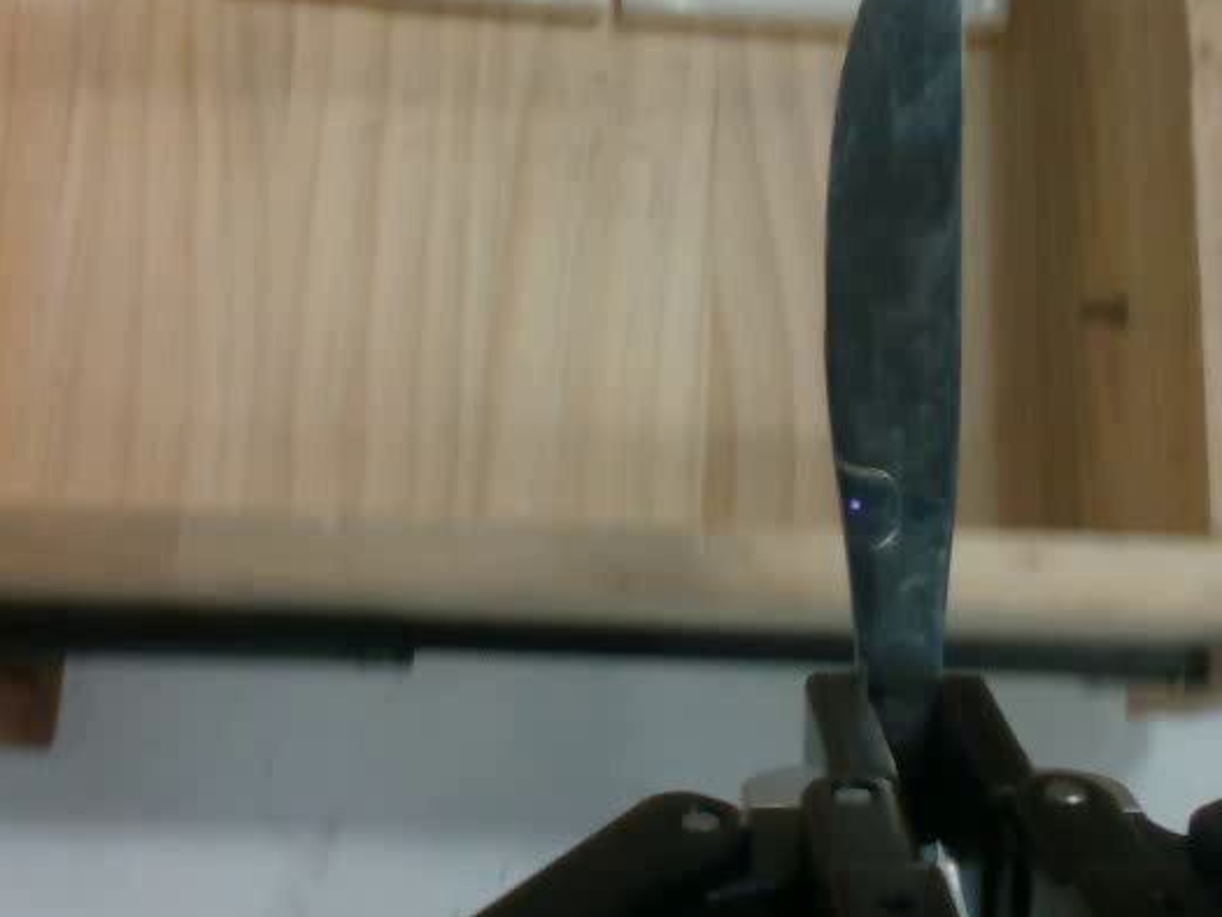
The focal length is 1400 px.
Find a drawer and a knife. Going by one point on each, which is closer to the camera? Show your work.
Drawer: at (385, 289), depth ≈ 40.9 cm
Knife: at (897, 357), depth ≈ 17.0 cm
Compare the depths: 17.0 < 40.9
Answer: knife
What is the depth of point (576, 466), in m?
0.396
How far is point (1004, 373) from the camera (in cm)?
40.1
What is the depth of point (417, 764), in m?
0.380
